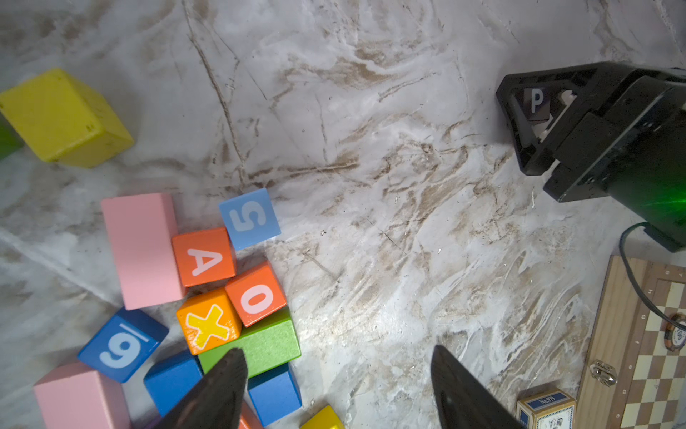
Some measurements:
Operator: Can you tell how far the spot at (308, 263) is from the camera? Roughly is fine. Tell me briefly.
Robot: The depth is 18 cm.
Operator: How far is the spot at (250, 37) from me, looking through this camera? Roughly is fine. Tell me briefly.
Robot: Somewhere near 15 cm.
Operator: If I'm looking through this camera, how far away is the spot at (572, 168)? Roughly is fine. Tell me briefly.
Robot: Looks like 14 cm.
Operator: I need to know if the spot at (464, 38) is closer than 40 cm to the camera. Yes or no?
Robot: Yes.
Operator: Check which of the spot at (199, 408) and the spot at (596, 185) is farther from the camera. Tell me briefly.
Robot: My answer is the spot at (596, 185).
